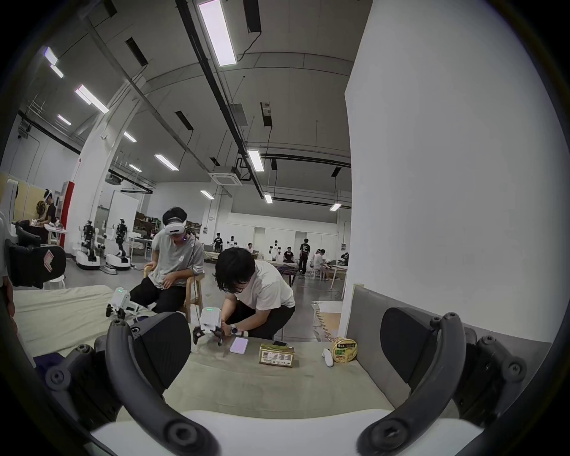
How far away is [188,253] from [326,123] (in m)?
5.66

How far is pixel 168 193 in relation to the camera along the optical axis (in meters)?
8.71

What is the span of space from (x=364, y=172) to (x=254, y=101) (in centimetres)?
488.5

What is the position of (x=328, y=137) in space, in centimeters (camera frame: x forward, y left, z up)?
(558.5, -162.9, 338.1)

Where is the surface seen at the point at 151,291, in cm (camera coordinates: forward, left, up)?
(104.0, 109.5, -51.9)

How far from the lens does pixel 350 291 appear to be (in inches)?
47.90

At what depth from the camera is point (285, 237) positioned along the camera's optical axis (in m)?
8.80

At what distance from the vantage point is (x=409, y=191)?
0.64m

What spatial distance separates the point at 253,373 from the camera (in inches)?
20.41

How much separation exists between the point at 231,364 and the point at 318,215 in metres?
8.85

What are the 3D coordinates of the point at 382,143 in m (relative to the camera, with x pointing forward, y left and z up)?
(0.882, -0.629, 0.548)

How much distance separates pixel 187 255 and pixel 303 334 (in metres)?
1.61

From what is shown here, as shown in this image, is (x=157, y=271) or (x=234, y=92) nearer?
(x=157, y=271)

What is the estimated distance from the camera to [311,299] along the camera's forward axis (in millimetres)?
3566

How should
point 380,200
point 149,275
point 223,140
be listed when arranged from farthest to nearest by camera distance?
point 223,140, point 149,275, point 380,200

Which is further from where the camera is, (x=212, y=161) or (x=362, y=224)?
(x=212, y=161)

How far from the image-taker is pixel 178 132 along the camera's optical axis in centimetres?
545.3

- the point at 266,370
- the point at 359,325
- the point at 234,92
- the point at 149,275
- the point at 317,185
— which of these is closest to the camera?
the point at 266,370

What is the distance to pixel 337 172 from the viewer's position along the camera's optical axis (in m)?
8.05

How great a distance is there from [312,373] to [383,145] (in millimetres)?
1311

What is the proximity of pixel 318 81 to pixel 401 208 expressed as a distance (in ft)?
15.01

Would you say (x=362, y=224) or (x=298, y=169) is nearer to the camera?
(x=362, y=224)

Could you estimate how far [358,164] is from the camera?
4.307 ft
